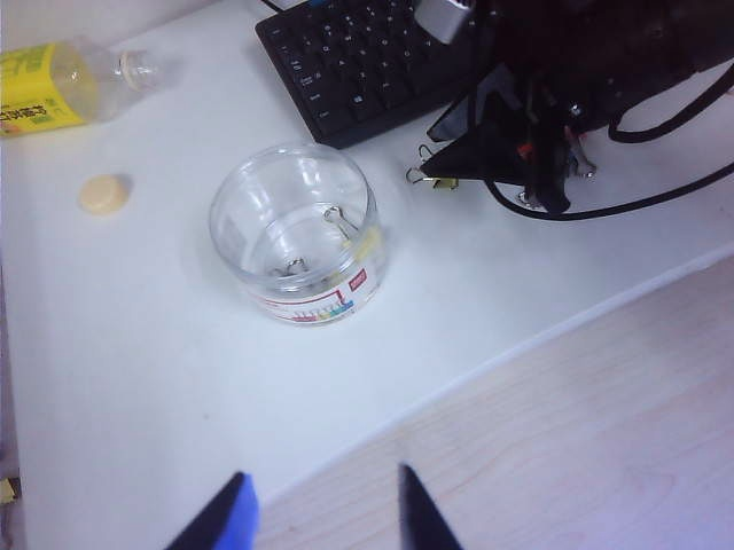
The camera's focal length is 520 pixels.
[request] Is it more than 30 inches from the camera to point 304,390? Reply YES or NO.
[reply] NO.
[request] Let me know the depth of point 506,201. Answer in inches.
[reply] 14.0 inches.
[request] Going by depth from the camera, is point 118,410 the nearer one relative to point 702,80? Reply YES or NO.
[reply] YES.
